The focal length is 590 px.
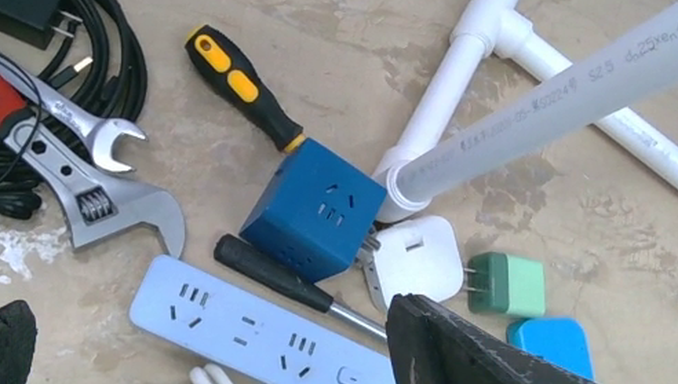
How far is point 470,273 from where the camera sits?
1.419ft

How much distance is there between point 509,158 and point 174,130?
20.5 centimetres

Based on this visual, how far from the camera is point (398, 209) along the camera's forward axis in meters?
0.380

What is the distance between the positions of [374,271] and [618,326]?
0.215m

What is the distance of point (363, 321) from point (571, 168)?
23.1cm

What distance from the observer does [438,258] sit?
1.326ft

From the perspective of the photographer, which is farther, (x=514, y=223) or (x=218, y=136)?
(x=514, y=223)

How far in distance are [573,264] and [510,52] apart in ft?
0.562

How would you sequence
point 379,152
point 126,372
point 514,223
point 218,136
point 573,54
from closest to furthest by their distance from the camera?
point 126,372 → point 218,136 → point 379,152 → point 514,223 → point 573,54

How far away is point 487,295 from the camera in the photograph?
41.1 cm

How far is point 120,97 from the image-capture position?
1.157 feet

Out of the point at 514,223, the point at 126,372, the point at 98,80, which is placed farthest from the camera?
the point at 514,223

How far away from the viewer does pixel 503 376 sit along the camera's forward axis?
9.2 centimetres

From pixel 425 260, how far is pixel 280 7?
0.211m

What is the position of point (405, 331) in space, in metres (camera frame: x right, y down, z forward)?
(0.014, 0.031, 0.135)

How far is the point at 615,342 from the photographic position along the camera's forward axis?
0.472 meters

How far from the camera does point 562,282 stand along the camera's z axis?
18.44 inches

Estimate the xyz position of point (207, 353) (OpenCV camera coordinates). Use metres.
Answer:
(-0.073, 0.090, 0.320)

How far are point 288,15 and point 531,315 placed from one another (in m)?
0.272

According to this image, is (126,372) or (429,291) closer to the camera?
(126,372)

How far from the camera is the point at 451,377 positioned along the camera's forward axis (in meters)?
0.110

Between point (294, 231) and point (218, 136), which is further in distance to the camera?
point (218, 136)

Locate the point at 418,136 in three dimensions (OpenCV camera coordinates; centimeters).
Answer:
(5.3, -3.8, 42.0)
